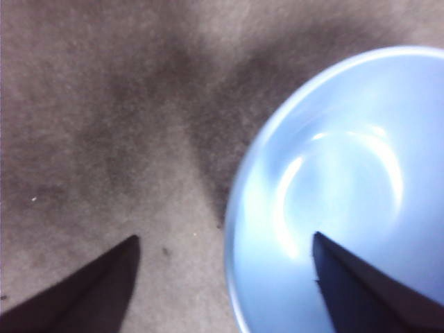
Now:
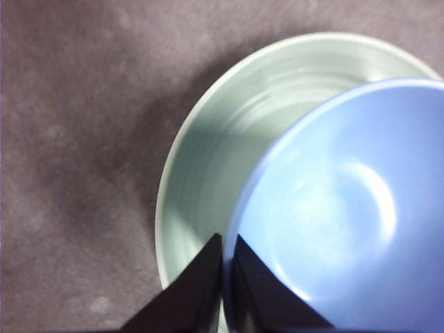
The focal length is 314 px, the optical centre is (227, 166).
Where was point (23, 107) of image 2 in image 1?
out of view
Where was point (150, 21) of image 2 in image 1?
out of view
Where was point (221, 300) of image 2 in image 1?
on the gripper
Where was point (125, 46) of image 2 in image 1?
out of view
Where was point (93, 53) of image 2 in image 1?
out of view
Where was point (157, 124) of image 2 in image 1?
out of view
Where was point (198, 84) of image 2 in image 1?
out of view
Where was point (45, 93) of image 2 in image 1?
out of view
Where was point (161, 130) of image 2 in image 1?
out of view
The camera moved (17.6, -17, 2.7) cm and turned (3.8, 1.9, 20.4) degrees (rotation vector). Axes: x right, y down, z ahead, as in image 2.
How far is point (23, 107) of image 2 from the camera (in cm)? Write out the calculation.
In image 1: out of view, so can't triangulate
Depth ~ 15.7 cm
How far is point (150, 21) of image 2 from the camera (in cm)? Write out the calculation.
In image 1: out of view, so can't triangulate
Depth ~ 17.3 cm
